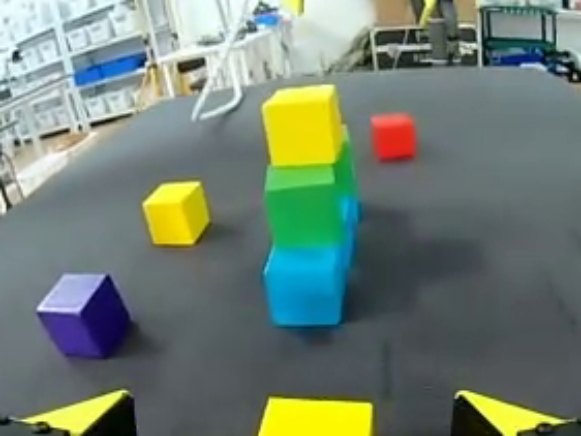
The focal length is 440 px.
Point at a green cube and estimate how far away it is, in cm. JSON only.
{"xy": [302, 197], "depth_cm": 17.8}
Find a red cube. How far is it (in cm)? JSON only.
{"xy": [393, 127], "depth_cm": 33.0}
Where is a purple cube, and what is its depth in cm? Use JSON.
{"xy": [85, 317], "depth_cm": 17.5}
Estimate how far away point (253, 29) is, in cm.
260.5
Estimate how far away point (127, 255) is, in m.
0.27
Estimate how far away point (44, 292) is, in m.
0.24
